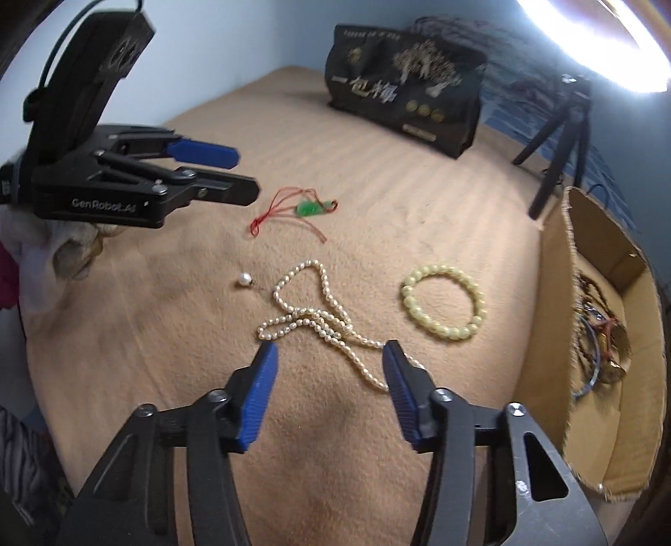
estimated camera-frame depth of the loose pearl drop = 168 mm
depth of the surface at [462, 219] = 211 mm
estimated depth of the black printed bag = 259 mm
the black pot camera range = no black pot in view
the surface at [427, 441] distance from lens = 62 mm
